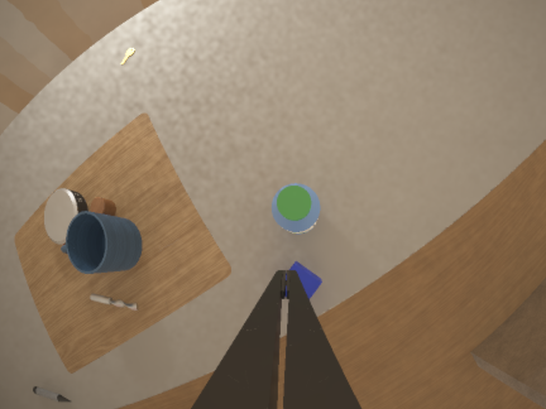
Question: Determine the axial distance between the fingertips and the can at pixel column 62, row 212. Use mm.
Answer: Roughly 165 mm ahead of the tips.

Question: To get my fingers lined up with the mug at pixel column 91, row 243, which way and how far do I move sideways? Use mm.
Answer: For the mug at pixel column 91, row 243: 285 mm to the left.

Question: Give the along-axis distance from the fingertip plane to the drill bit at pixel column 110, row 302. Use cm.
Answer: Roughly 11.9 cm ahead of the tips.

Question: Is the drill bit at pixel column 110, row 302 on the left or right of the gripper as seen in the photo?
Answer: From what I can see, left.

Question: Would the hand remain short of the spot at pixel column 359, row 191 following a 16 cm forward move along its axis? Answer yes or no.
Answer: Yes

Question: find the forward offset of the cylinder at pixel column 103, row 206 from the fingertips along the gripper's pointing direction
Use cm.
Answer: 17.4 cm.

